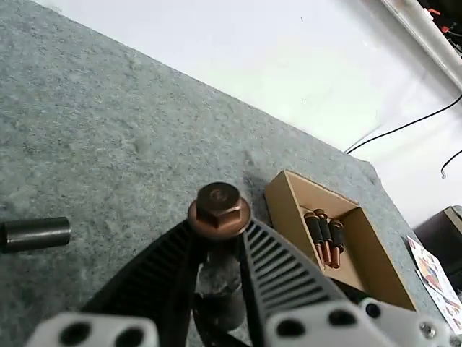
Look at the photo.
**Question:** Does a 5 cm opening suffice to grasp the copper hex-head bolt at (219,215) across its width? Yes or no?
**Answer:** yes

**Question:** Could you estimate how far the cardboard box is from the camera, in centimetres? Answer in a sentence.
**Answer:** The estimated depth of the cardboard box from the camera is 40.2 cm.

**Question:** Report the depth value at the copper hex-head bolt at (219,215). Report lengths in centimetres. Answer in a sentence.
**Answer:** The image puts the copper hex-head bolt at (219,215) at a depth of 11.0 cm.

